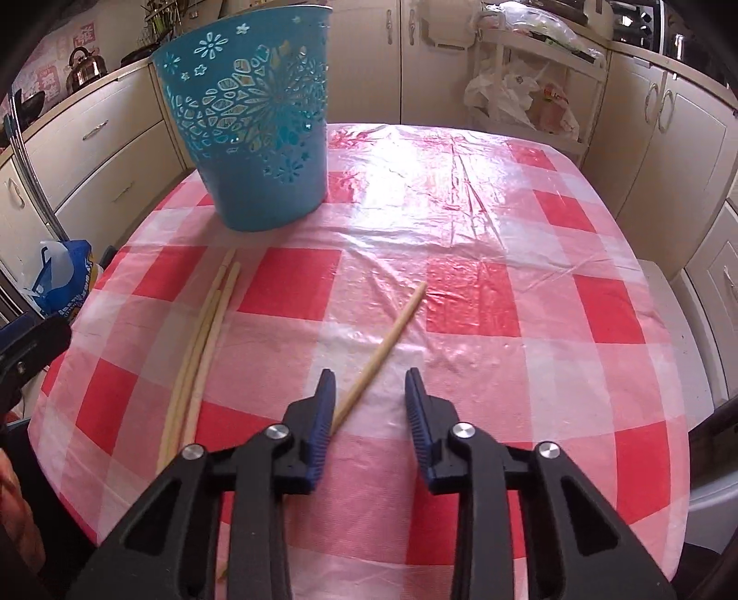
* **the point at column 303, row 192/the single chopstick @ column 392, row 330 closer to camera:** the single chopstick @ column 392, row 330
* **Euclidean the single chopstick @ column 392, row 330–the teal cut-out basket @ column 258, row 125:** 14 centimeters
* **the teal cut-out basket @ column 258, row 125 depth estimate:** 13 centimeters
* **camera depth of the red-checked table @ column 508, row 296:** 16 centimeters
* **camera-nearest of the point at column 234, row 176 and the point at column 366, row 446:** the point at column 366, row 446
* **the point at column 380, row 453 z-depth:** 11 centimeters
* **more remote of the point at column 340, row 84 and the point at column 348, row 483:** the point at column 340, row 84
* **estimated depth of the point at column 262, row 415:** 12 centimeters
